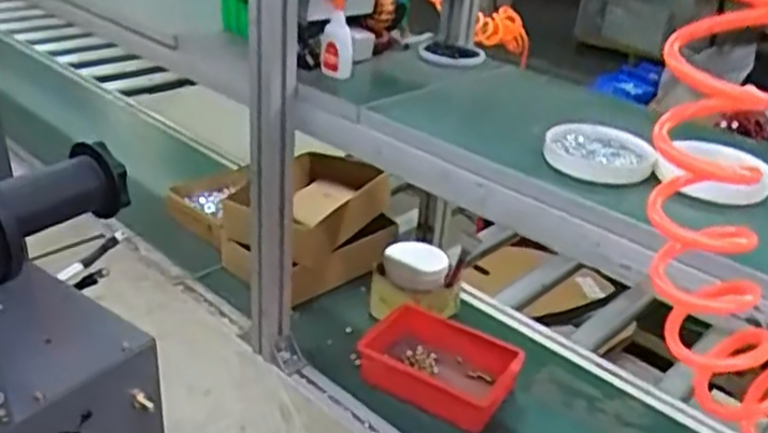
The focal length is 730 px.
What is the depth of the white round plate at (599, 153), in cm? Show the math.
Endpoints: (542, 144), (654, 165)
Real span ≈ 11.6 cm
Apparent span = √((654 − 542)² + (165 − 144)²) = 114 px
Distance = focal length × real span / apparent span = 730 × 11.6 / 114 = 74.3 cm
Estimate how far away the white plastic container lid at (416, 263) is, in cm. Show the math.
Endpoints: (382, 263), (449, 263)
Real span ≈ 10.4 cm
Apparent span = 449 − 382 = 67 px
Distance = focal length × real span / apparent span = 730 × 10.4 / 67 = 113.3 cm
